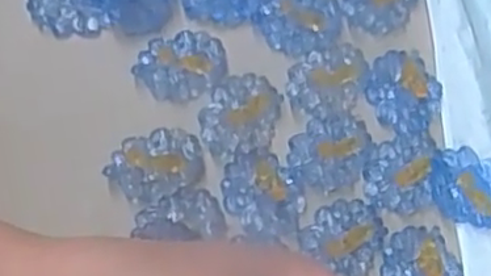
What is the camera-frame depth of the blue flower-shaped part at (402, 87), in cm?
33.6
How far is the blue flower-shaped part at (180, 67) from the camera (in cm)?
33.1
